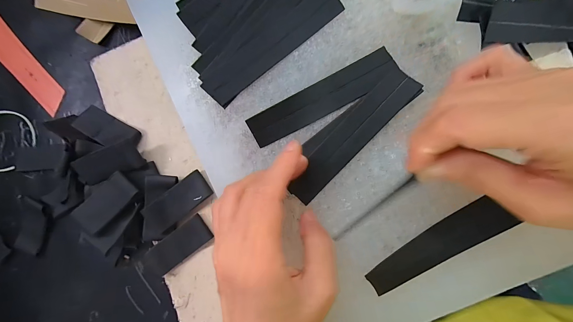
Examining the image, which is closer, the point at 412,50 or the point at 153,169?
the point at 412,50

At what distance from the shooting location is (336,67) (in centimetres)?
19.9

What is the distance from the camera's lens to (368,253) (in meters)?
0.193

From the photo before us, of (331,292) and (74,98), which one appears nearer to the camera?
(331,292)

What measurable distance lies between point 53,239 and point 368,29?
0.375 meters

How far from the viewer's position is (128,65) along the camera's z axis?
0.240 meters

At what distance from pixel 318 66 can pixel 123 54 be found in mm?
191

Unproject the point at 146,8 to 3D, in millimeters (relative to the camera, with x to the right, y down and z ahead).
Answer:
(-123, -135, 217)

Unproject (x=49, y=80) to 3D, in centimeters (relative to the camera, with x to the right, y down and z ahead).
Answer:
(-26.3, -8.9, 27.3)

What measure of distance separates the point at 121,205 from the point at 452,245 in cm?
27.4

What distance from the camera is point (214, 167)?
20.9 centimetres

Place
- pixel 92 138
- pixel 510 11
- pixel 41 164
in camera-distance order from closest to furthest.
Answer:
pixel 510 11
pixel 92 138
pixel 41 164

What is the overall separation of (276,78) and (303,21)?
51mm

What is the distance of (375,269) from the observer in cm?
18.5

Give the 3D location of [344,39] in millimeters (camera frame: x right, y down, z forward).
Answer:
(47, -98, 199)

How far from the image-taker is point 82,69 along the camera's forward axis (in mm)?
273

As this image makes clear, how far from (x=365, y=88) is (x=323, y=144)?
2.18 inches

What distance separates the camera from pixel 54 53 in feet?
0.901

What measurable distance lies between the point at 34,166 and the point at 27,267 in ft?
0.352

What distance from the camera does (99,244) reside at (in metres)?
0.223

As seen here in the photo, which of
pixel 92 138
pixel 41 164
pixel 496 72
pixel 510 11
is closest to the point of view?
pixel 496 72

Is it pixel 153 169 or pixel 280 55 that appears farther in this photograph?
pixel 153 169

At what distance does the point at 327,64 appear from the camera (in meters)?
0.200
